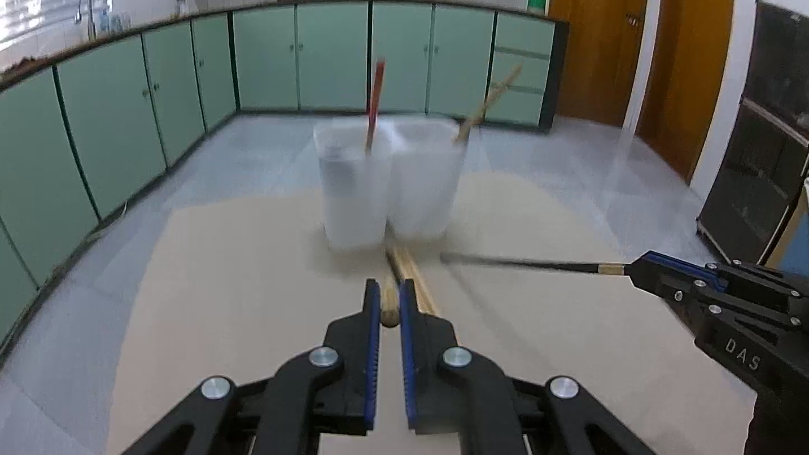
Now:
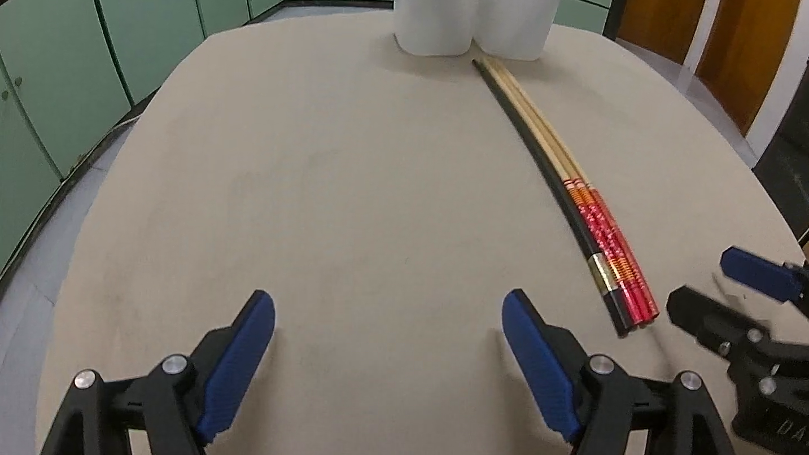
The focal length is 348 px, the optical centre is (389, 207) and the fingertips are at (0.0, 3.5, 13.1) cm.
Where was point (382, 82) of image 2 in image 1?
[310, 286]
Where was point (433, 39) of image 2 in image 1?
[352, 239]
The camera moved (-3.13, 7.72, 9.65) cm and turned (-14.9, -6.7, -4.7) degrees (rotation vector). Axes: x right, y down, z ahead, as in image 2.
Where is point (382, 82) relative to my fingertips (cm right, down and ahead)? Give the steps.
Match in image 1: (310, 286)
Lens distortion: too large to triangulate
Depth ≈ 24.6 cm
Right of the camera ≈ -0.5 cm
Down from the camera ≈ -9.3 cm
Offset = (right, down, depth) - fingertips = (-0.5, -9.3, 24.6) - (0.0, 3.5, 13.1) = (-0.5, -12.8, 11.5) cm
Between the fingers? no
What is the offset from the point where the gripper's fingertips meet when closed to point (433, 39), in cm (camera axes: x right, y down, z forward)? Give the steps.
Match in image 1: (352, 239)
Lens distortion: too large to triangulate
Depth ≈ 26.5 cm
Right of the camera ≈ 3.7 cm
Down from the camera ≈ -14.0 cm
Offset = (right, down, depth) - fingertips = (3.7, -14.0, 26.5) - (0.0, 3.5, 13.1) = (3.7, -17.5, 13.4) cm
Between the fingers? no
